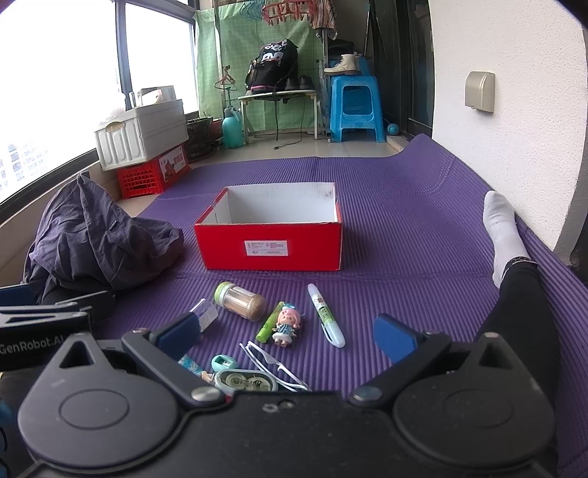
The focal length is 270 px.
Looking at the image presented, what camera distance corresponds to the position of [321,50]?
4.847 ft

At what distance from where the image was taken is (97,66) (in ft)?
2.851

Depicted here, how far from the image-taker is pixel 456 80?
622 millimetres

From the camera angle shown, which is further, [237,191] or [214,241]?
[237,191]

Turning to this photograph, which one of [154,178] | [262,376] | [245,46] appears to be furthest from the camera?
[245,46]

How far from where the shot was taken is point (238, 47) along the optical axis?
1.560m

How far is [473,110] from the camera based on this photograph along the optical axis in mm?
567

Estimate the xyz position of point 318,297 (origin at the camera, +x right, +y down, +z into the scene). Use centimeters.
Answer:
(4.7, 7.7, 44.7)

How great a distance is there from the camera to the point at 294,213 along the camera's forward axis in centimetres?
69.2

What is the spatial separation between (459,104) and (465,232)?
415 mm

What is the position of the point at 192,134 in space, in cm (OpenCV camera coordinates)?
(-54.6, -65.6, 136.6)

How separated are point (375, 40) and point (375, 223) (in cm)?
201.1

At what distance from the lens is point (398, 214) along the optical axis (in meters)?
0.713

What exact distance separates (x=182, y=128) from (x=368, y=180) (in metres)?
0.940

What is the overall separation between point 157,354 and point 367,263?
514mm

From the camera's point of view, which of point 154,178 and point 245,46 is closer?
point 154,178

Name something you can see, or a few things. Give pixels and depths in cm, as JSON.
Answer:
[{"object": "teal sharpener", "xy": [224, 362], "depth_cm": 35.1}, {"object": "green highlighter", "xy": [270, 325], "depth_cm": 40.9}, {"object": "toothpick jar", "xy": [241, 302], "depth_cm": 42.6}, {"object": "correction tape", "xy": [246, 382], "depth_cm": 32.0}, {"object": "open-topped red shoebox", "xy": [268, 246], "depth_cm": 51.0}, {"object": "white sock", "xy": [502, 232], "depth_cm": 40.4}]

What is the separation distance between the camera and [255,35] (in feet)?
5.022
